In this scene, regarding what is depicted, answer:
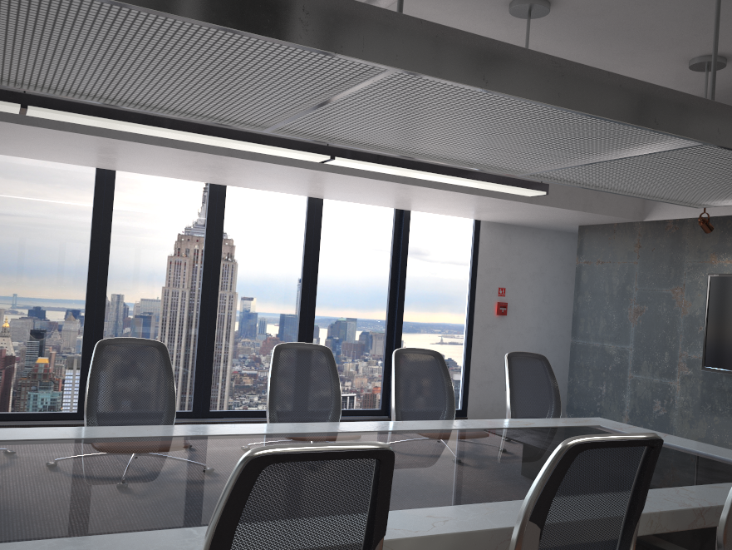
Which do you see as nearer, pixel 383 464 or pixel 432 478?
pixel 383 464

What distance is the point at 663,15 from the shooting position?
4.55 meters

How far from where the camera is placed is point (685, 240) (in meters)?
7.68

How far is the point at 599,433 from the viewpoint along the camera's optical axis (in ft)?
15.1

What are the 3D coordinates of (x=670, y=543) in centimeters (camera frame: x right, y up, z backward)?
(117, -103, -281)

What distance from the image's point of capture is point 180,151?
232 inches

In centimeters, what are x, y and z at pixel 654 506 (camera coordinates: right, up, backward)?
(115, -92, -293)

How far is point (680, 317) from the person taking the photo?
7645 mm

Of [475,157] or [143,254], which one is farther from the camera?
[143,254]

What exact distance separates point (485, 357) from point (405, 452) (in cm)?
604

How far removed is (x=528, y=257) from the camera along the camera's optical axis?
32.2ft

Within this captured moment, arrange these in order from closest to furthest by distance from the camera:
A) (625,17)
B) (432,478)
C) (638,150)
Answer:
(432,478), (638,150), (625,17)

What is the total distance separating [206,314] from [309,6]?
5.85 m

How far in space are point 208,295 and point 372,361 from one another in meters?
2.17

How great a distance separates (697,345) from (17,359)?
672 cm

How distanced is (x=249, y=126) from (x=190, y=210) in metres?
4.31

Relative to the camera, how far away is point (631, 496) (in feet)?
7.65

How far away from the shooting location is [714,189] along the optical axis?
15.0 ft

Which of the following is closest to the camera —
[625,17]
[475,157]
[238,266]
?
[475,157]

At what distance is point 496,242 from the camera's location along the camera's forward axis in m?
9.57

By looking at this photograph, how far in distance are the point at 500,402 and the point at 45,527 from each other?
26.1 ft

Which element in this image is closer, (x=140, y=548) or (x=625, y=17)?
(x=140, y=548)

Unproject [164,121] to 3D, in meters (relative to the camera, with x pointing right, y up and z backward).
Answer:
(-1.28, 0.98, -4.72)
